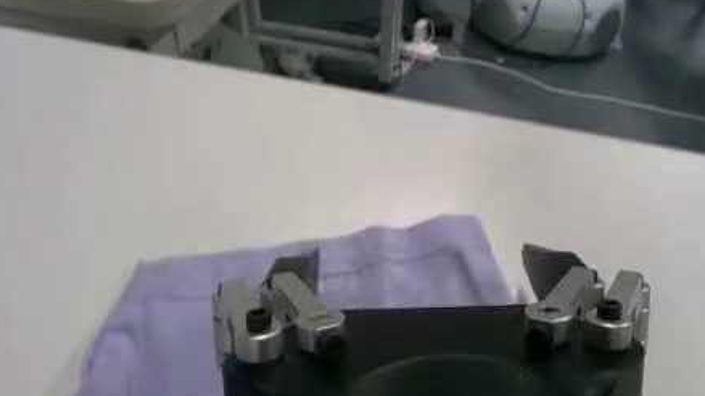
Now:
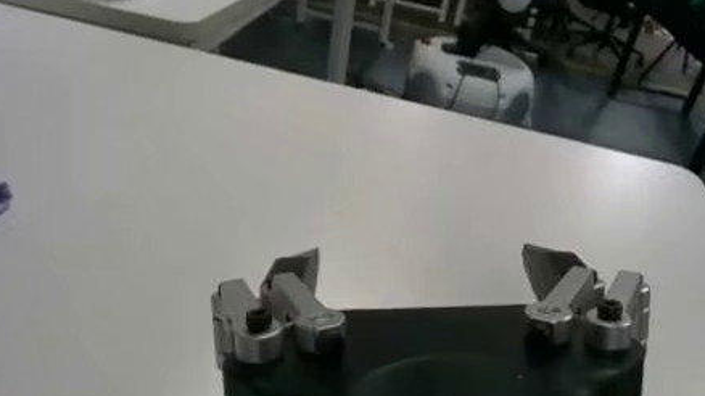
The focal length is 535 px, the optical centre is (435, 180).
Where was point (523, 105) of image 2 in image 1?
[613, 24]
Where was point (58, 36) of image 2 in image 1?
out of view
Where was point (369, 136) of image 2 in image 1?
[469, 229]
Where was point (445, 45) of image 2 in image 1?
out of view
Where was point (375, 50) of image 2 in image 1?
out of view
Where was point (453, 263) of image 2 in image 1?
out of view
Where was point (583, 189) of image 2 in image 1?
out of view
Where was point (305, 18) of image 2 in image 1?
out of view
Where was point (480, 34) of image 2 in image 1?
out of view
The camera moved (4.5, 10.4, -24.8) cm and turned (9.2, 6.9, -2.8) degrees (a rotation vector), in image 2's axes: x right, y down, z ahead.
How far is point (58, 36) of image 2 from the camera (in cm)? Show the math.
Same point in image 1: out of view, so can't triangulate
Depth: about 53.8 cm
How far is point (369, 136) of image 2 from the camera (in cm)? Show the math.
Same point in image 1: (469, 229)
Lens distortion: small
With the camera's turn undone = (469, 229) rotated by (-9.2, -6.9, 2.8) degrees = (400, 318)
Parallax in y = 318 - 136 = 182 px
Pixels from centre = 318 - 180 = 138 px
Depth = (focal length * move down - pixels from centre * move ahead) / parallax = (535 * 10.4 - 138 * (-24.8)) / 182 = (5564 - (-3422.4)) / 182 = 8986.4 / 182 = 49.4 cm
